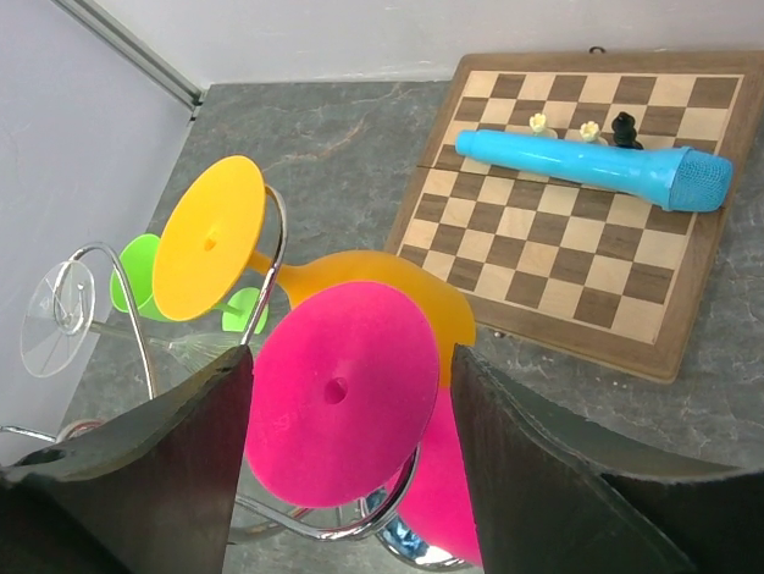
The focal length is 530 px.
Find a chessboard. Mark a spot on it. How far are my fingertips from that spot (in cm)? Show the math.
Where the fingertips would meet: at (350, 355), depth ≈ 14.9 cm
Chessboard: at (579, 265), depth ≈ 45.4 cm
Ahead = object depth - fingertip depth = 45.4 - 14.9 = 30.5 cm
Right of the fingertips ≈ 19.4 cm
Down from the fingertips ≈ -4.3 cm
Distance = √(ahead² + right² + down²) = √(30.5² + 19.4² + (-4.3)²) = 36.4 cm
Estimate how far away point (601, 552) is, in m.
0.061
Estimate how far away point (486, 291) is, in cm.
49.0
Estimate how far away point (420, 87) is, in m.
0.641
